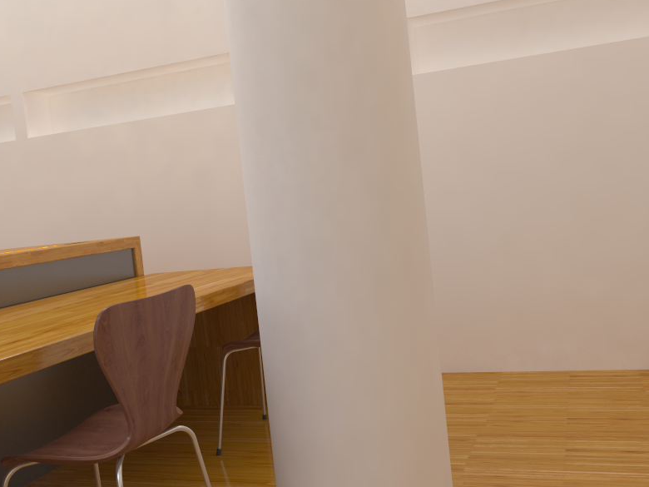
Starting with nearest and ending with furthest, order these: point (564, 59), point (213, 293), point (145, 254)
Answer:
point (213, 293) → point (564, 59) → point (145, 254)

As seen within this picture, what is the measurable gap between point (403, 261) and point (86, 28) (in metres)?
2.97

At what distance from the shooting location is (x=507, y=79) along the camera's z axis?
3257mm

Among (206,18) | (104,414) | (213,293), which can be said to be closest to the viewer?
(104,414)

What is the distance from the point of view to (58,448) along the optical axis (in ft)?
5.31

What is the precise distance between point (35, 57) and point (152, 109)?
2.34 ft

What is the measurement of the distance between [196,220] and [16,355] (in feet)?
7.67

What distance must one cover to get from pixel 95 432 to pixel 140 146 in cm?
241

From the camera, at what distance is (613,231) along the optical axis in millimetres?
3174

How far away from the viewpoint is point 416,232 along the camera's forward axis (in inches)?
65.7

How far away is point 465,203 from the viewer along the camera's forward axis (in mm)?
3361

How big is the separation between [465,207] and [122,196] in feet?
5.99

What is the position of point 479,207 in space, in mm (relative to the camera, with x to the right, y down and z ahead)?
(697, -161, 3344)

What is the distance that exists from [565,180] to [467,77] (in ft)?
2.04

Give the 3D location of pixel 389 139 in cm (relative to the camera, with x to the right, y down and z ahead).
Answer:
(14, -23, 161)

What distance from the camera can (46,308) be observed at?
233 cm

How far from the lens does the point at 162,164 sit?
12.6ft

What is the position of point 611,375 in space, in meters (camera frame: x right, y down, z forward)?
(1.20, 0.55, 3.15)

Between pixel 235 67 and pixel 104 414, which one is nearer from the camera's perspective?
pixel 235 67

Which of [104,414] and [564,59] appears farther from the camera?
[564,59]

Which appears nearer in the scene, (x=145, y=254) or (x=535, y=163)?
(x=535, y=163)

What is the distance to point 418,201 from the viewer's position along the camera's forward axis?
1.69 m

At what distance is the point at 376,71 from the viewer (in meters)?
1.59
